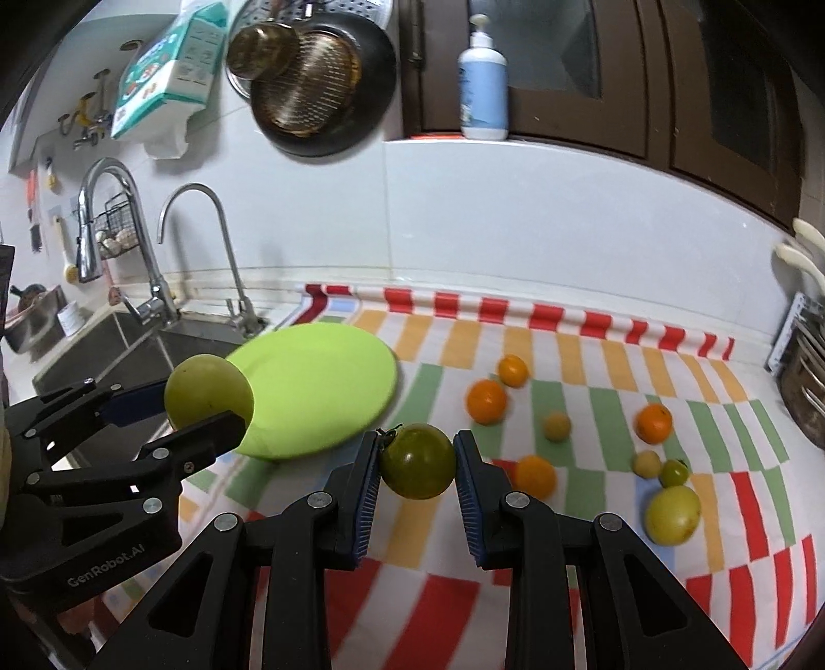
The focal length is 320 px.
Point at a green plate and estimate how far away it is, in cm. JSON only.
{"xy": [322, 382], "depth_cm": 33.2}
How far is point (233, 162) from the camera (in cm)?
39.3
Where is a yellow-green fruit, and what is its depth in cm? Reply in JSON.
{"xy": [204, 387], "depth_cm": 12.4}
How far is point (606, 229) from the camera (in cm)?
33.2
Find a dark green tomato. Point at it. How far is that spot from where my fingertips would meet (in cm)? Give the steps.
Where the fingertips would meet: pixel (419, 442), depth ≈ 12.9 cm
Dark green tomato: pixel (416, 464), depth ≈ 10.3 cm
Forward = object depth − fingertip depth = 10.3 − 12.9 = -2.6 cm
Right of the fingertips ≈ -0.1 cm
Down from the fingertips ≈ 0.0 cm
Distance = √(forward² + right² + down²) = √((-2.6)² + (-0.1)² + 0.0²) = 2.6 cm
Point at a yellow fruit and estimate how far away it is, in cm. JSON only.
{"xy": [557, 422], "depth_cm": 25.8}
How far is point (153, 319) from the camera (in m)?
0.50
